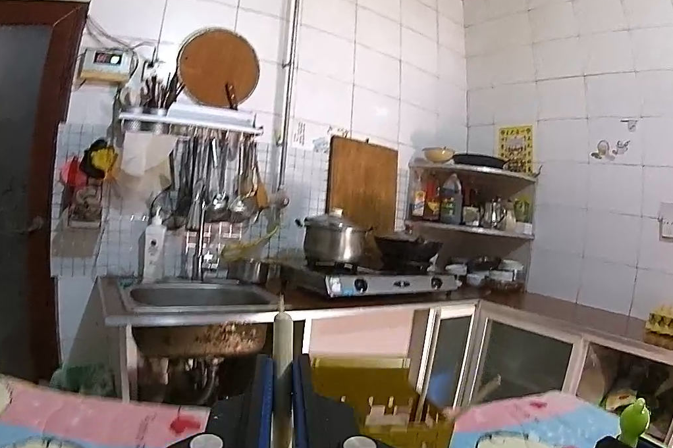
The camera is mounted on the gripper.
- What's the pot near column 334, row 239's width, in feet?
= 0.9
